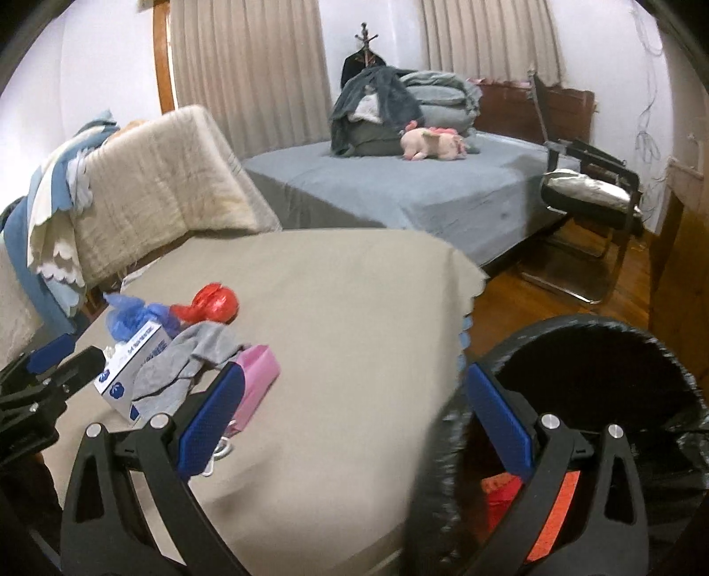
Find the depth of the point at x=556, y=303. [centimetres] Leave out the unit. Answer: 92.4
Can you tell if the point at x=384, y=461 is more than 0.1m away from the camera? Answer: yep
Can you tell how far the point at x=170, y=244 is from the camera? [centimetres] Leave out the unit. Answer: 50.0
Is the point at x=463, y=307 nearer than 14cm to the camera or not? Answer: nope
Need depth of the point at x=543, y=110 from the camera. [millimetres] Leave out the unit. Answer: 689
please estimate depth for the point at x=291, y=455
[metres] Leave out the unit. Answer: 0.172
